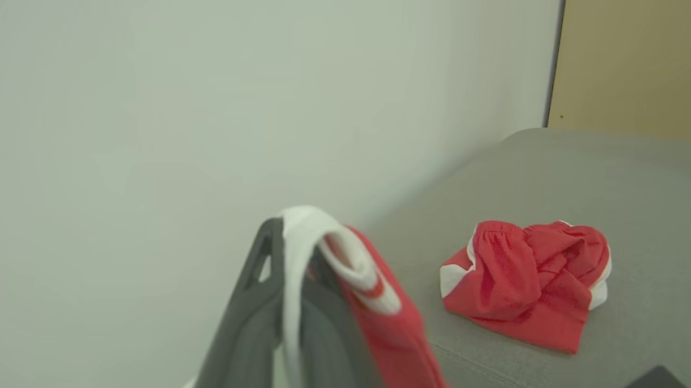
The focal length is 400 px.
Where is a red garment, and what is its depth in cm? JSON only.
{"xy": [533, 269], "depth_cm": 40.4}
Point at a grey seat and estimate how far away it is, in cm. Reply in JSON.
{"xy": [688, 316], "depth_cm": 40.7}
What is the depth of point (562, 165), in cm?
84.1
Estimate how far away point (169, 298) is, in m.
0.535
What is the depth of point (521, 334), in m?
0.415
